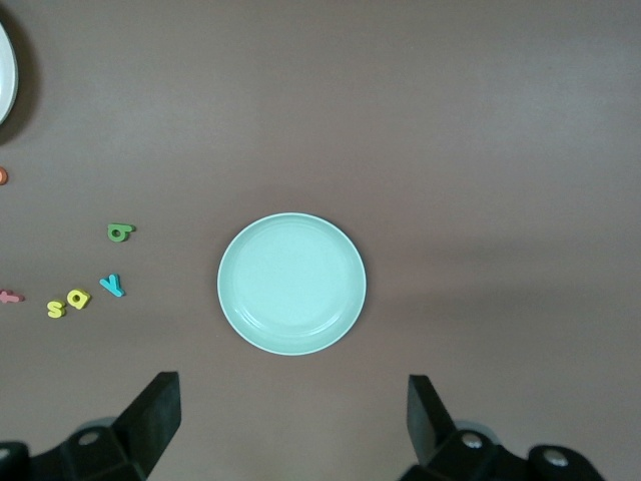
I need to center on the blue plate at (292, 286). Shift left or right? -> Left.
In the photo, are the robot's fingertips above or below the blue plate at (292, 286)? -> Below.
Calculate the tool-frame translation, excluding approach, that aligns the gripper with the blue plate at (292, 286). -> Left by 27 millimetres, then down by 45 millimetres.
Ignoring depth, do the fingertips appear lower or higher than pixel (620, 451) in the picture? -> Higher.
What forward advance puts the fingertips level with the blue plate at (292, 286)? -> 373 millimetres.
